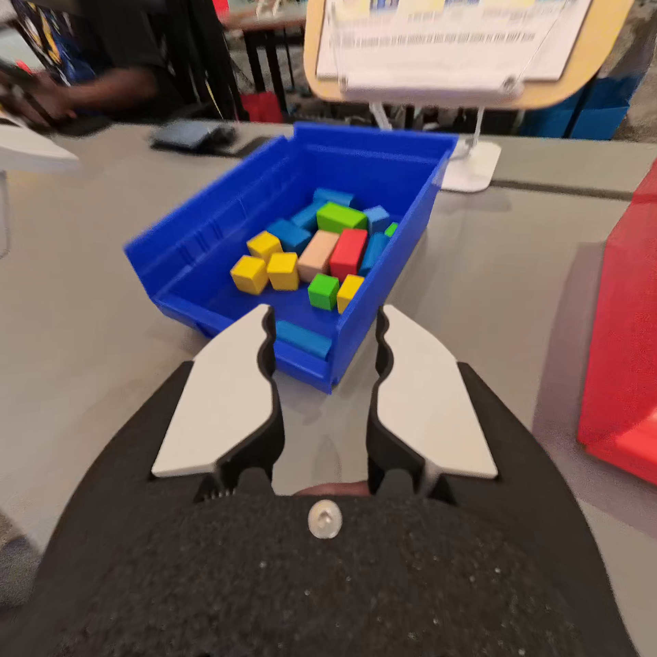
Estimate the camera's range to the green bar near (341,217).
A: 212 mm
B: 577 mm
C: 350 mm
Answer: C
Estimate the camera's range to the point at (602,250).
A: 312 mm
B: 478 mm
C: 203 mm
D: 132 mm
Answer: A
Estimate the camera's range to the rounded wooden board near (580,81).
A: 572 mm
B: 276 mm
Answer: B
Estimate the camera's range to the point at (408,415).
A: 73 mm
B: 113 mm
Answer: A
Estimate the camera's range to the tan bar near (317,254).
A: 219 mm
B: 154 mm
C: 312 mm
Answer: C
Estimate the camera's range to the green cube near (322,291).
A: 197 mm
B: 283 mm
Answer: B
